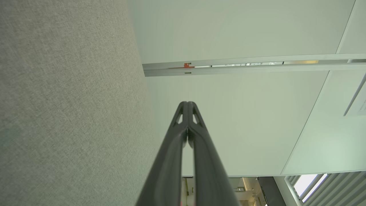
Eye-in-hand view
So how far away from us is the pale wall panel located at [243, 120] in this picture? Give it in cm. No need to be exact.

89 cm

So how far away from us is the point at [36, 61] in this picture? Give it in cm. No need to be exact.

13 cm

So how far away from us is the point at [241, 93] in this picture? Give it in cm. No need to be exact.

79 cm

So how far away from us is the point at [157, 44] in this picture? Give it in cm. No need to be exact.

68 cm

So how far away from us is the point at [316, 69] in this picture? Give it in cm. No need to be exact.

72 cm

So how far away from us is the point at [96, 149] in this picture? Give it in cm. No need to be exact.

20 cm

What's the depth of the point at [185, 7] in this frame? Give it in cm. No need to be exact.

59 cm

